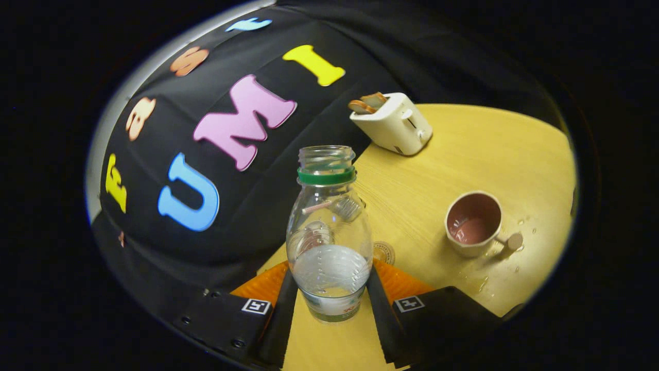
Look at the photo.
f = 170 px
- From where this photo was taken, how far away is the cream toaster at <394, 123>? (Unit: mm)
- Around 358 mm
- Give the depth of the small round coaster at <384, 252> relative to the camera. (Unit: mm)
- Around 309 mm
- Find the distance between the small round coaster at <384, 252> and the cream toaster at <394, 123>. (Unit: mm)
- Around 335 mm
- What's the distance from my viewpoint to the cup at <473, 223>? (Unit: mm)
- Around 196 mm
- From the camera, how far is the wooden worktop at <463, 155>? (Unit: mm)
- Around 300 mm
